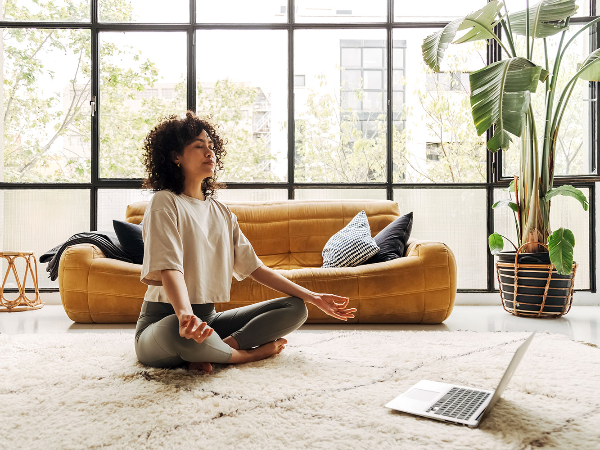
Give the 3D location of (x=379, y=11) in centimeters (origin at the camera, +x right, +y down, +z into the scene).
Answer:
(71, -193, 417)

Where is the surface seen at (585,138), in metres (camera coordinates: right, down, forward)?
(2.41, -0.73, 3.88)

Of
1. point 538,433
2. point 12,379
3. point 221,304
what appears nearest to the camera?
point 538,433

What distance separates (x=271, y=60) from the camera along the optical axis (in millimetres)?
4225

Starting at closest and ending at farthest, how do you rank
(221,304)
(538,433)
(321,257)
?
(538,433) < (221,304) < (321,257)

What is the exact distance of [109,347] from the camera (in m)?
2.22

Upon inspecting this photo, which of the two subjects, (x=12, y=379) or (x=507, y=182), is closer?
(x=12, y=379)

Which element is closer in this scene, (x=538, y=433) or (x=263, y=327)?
(x=538, y=433)

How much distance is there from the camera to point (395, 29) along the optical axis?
4162mm

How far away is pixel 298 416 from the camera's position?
1327 mm

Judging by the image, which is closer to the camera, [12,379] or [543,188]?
[12,379]

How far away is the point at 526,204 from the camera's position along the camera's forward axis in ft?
10.9

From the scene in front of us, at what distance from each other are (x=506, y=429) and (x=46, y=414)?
50.7 inches

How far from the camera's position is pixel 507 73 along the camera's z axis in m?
2.93

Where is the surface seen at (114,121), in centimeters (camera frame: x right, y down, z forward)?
(-166, -93, 416)

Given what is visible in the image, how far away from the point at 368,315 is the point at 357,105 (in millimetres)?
2078

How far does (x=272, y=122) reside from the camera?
13.8 feet

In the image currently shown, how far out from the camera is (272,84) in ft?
13.8

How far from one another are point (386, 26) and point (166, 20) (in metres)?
1.99

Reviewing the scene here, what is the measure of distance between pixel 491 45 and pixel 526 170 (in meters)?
1.34

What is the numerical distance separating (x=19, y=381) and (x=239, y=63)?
329 centimetres

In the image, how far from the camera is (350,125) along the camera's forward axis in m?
4.18

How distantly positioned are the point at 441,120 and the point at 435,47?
910mm
